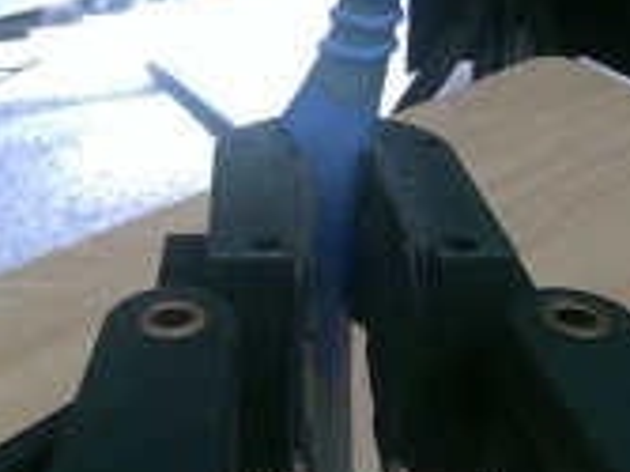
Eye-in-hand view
The surface at 284,217 — depth?
Answer:
I'd say 86 millimeters.
Do you think the surface at 503,118 or the surface at 571,47 is closer to the camera?
Answer:
The surface at 503,118 is the nearer one.
From the camera's point of view, is the surface at 307,141 more than 200 millimeters away?
Answer:
Nope
Say how far the surface at 477,292 is from the surface at 571,47.
Answer:
Estimated: 1620 millimeters.
Estimate the distance from the camera to the surface at 281,394.
Answer:
It's about 84 millimeters away.
Could you estimate how far the surface at 477,292 is from the camera?
Answer:
Somewhere near 81 millimeters.
Is the surface at 443,322 nearer than 40 millimeters to the camera or not?
Answer:
Nope
